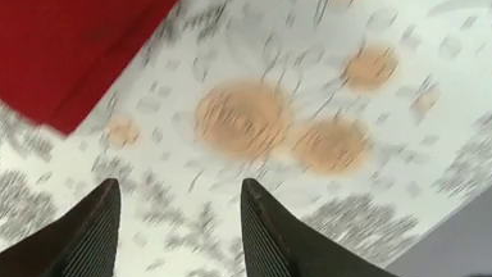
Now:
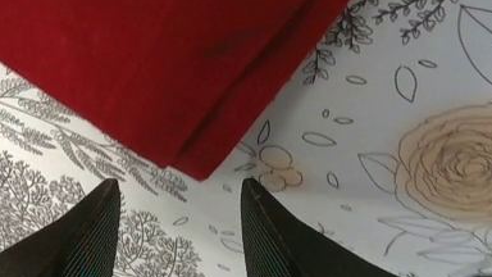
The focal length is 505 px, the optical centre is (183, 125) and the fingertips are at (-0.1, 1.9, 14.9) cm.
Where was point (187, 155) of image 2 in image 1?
[55, 120]
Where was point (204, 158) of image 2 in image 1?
[68, 122]
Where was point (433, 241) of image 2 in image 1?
[218, 177]
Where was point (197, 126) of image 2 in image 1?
[70, 94]
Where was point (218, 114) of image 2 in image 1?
[85, 85]
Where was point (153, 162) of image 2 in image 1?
[31, 127]
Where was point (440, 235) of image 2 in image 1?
[222, 172]
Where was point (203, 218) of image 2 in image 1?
[64, 172]
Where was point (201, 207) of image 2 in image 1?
[63, 162]
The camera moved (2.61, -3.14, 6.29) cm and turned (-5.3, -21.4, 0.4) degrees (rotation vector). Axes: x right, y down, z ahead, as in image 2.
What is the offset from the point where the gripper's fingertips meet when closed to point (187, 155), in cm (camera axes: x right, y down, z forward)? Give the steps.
Same point in image 1: (55, 120)
Lens distortion: small
With the camera's turn undone = (55, 120) rotated by (5.3, 21.4, -0.4) degrees = (246, 73)
Parallax in y = 73 - 155 = -82 px
Pixels from centre = 73 - 125 = -52 px
Depth = (focal length × move down - pixels from centre × move ahead) / parallax = (505 × (-3.14) - (-52) × 6.29) / (-82) = (-1585.7 - (-327.08)) / (-82) = -1258.62 / (-82) = 15.3 cm
Right of the camera = (x - centre x) × depth / focal length = (187 - 183) × 15.3 / 505 = 0.1 cm
Down from the camera = (y - centre y) × depth / focal length = (155 - 125) × 15.3 / 505 = 0.9 cm
Offset = (right, down, depth) - fingertips = (0.1, 0.9, 15.3) - (-0.1, 1.9, 14.9) = (0.2, -1.0, 0.4) cm
Between the fingers? maybe
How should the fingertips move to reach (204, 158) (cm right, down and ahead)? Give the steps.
Same point in image 1: (68, 122)
Lens distortion: small
With the camera's turn undone = (68, 122) rotated by (5.3, 21.4, -0.4) degrees = (259, 75)
Parallax in y = 75 - 158 = -83 px
Pixels from centre = 75 - 125 = -50 px
Depth = (focal length × move down - pixels from centre × move ahead) / parallax = (505 × (-3.14) - (-50) × 6.29) / (-83) = (-1585.7 - (-314.5)) / (-83) = -1271.2 / (-83) = 15.3 cm
Right of the camera = (x - centre x) × depth / focal length = (204 - 183) × 15.3 / 505 = 0.6 cm
Down from the camera = (y - centre y) × depth / focal length = (158 - 125) × 15.3 / 505 = 1.0 cm
Offset = (right, down, depth) - fingertips = (0.6, 1.0, 15.3) - (-0.1, 1.9, 14.9) = (0.7, -0.9, 0.4) cm
Between the fingers? maybe
